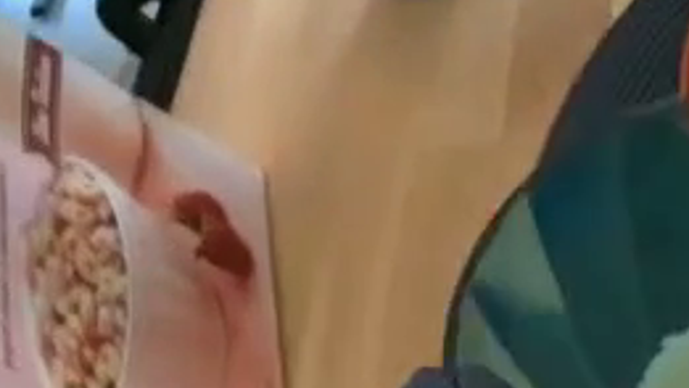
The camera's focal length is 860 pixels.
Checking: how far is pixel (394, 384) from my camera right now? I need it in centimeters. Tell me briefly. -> The distance between the lens and pixel (394, 384) is 36.1 centimeters.
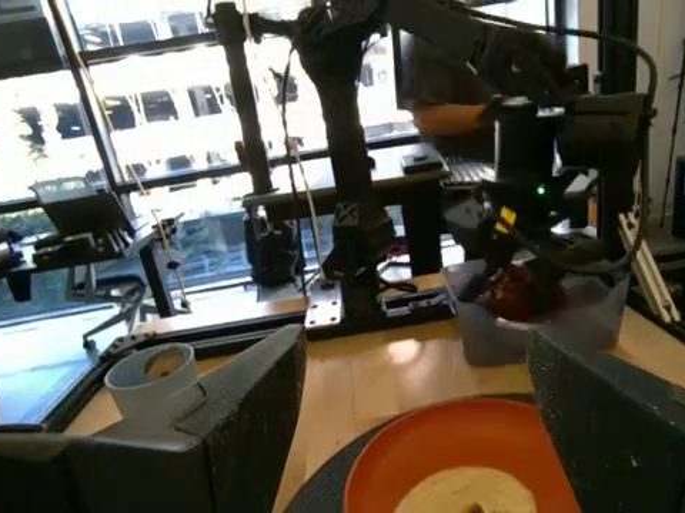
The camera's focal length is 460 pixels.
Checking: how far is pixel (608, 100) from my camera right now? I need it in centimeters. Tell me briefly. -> The distance between the lens and pixel (608, 100) is 39.0 centimeters.
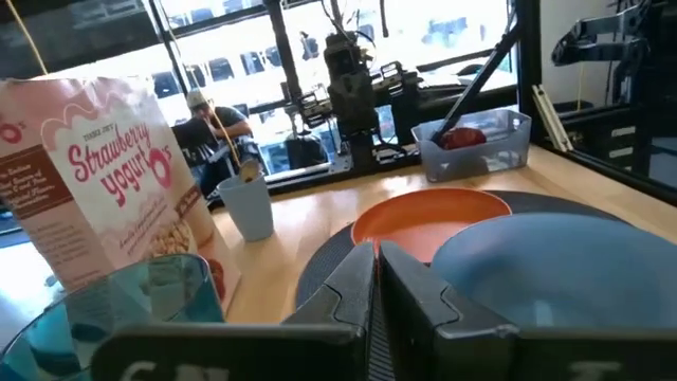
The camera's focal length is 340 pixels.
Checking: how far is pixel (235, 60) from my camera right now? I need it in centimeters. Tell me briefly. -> The distance between the lens and pixel (235, 60) is 326.6 centimeters.
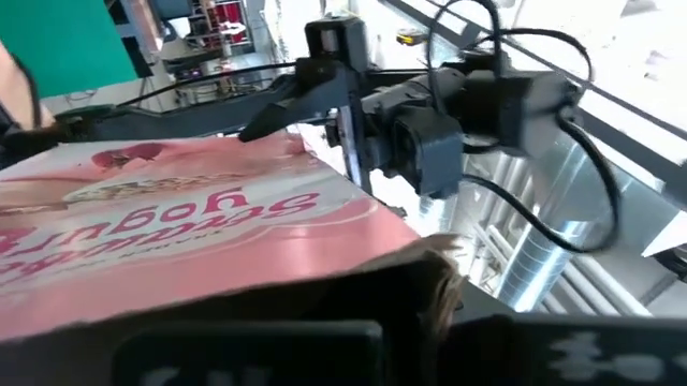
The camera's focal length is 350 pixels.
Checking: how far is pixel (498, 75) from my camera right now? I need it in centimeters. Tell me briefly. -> The distance between the lens and pixel (498, 75) is 26.7 centimeters.
